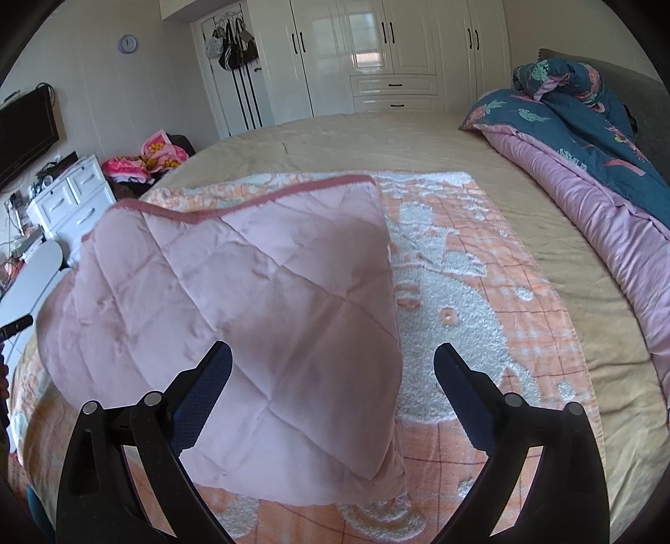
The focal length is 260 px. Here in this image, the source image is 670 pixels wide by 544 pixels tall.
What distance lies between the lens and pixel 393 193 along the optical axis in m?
0.458

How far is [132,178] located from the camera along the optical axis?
1.261 m

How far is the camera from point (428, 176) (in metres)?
0.508

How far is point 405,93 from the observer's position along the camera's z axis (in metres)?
1.856

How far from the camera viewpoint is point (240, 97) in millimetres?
2425

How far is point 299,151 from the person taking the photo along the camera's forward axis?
2.600ft

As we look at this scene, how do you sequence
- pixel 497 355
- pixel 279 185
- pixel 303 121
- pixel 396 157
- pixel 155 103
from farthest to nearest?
pixel 155 103
pixel 303 121
pixel 396 157
pixel 279 185
pixel 497 355

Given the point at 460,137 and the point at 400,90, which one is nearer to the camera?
the point at 460,137

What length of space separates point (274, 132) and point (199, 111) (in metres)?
2.165

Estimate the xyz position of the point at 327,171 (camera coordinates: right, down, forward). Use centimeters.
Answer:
(-1.4, -25.5, 59.9)

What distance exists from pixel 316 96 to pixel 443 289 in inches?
94.77

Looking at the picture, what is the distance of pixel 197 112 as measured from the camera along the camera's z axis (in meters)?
2.317

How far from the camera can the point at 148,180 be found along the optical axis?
1361mm

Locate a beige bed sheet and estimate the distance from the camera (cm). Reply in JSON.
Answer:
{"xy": [482, 175], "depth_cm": 51.4}

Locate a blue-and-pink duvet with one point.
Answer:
[586,147]

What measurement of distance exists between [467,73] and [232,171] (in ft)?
7.568

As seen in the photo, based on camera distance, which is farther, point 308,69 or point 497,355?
point 308,69

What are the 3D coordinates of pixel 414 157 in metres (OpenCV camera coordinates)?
(0.222, -0.322, 0.628)

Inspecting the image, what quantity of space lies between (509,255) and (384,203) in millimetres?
231

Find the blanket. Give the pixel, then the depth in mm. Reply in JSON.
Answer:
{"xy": [452, 293], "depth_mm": 275}
